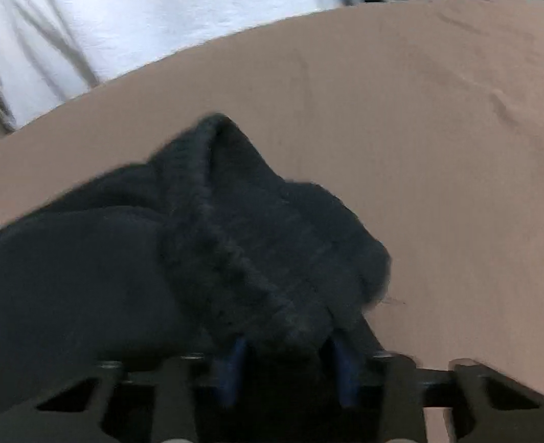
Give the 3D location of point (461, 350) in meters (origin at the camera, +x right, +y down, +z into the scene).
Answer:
(0.098, 0.065, 0.172)

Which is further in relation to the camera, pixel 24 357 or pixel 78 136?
pixel 78 136

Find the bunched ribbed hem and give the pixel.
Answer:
[253,266]

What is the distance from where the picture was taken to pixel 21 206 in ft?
1.403

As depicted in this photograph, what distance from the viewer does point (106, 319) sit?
15.4cm

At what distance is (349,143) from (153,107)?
26.4 cm

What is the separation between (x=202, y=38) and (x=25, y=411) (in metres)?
0.730

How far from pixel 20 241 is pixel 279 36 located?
1.266 feet

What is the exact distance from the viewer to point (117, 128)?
44.1cm

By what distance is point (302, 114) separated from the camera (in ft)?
1.087

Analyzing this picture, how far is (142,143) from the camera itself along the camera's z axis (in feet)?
1.294

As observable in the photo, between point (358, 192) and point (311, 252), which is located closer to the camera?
point (311, 252)

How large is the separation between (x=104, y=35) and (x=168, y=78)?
31.9 centimetres

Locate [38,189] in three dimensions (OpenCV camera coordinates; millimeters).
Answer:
(-307, -48, 434)

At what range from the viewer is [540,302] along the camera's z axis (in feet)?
0.557

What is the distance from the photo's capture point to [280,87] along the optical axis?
0.370m

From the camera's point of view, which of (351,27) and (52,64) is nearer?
(351,27)

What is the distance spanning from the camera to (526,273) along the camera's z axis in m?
0.183
